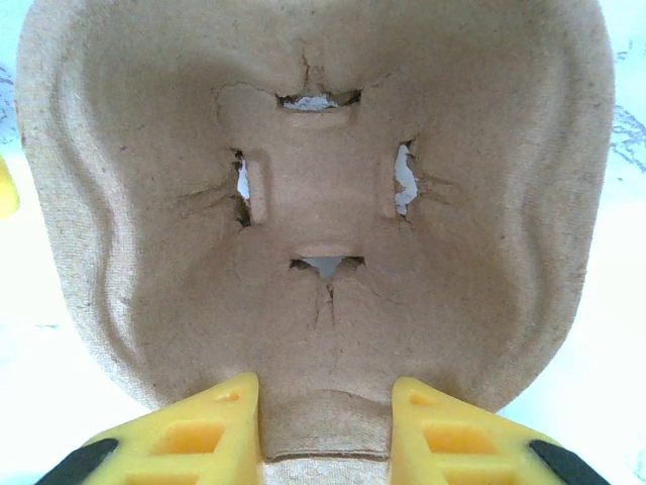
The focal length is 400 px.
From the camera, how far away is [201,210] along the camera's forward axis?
10.2cm

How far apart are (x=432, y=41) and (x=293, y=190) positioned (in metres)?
0.05

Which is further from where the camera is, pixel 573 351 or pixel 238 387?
pixel 573 351

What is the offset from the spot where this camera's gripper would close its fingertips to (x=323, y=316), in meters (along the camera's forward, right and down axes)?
(0.011, 0.000, -0.018)

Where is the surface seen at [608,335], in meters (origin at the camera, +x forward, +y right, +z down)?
(0.131, 0.095, 0.030)

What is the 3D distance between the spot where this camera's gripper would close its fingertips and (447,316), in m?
0.04

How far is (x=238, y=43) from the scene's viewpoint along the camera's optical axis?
82 mm

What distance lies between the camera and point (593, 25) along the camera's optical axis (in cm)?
6.3

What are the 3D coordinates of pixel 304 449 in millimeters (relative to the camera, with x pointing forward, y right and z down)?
(83, -4, 42)

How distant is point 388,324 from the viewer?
101 mm

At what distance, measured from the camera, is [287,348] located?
3.82 inches

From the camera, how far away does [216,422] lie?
70 mm

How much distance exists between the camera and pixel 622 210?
0.391 feet

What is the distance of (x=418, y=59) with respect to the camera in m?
0.08

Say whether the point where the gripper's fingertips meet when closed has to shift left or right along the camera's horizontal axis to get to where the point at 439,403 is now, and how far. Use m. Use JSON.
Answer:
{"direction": "right", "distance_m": 0.022}

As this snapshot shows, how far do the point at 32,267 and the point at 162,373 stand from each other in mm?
95

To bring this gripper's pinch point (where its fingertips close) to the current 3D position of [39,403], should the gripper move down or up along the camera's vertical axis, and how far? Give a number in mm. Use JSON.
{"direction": "down", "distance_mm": 30}

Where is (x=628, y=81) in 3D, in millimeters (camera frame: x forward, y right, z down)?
(110, 85, -46)

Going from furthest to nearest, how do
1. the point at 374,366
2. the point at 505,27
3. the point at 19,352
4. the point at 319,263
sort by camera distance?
the point at 19,352, the point at 319,263, the point at 374,366, the point at 505,27

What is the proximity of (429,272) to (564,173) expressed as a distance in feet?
0.14

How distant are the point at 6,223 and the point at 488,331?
0.537ft

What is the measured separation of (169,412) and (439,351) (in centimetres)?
5.9

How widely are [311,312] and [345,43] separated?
64 mm

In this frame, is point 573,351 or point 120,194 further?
point 573,351

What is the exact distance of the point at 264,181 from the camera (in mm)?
111

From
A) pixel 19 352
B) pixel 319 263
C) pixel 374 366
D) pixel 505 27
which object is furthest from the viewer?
pixel 19 352

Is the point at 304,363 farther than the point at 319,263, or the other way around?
the point at 319,263
